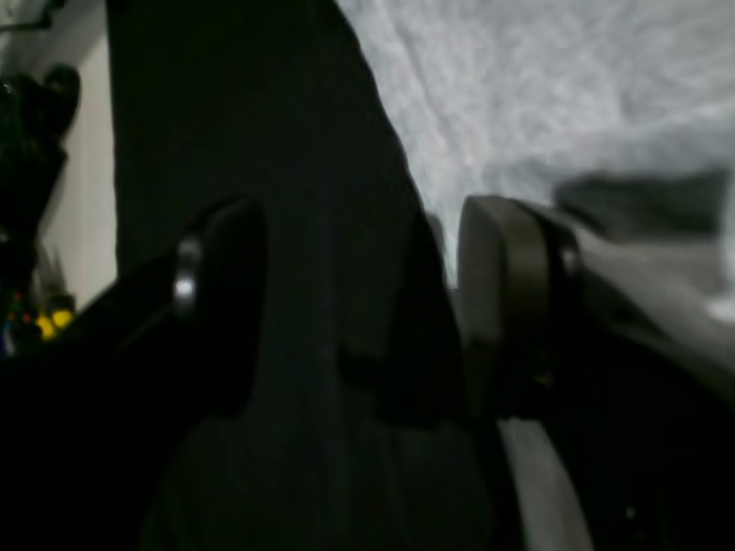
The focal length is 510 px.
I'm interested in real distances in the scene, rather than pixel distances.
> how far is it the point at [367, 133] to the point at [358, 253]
5.5 cm
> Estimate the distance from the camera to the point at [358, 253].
I'd estimate 23.1 cm.
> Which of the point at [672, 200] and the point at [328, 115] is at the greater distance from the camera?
Farther: the point at [328, 115]
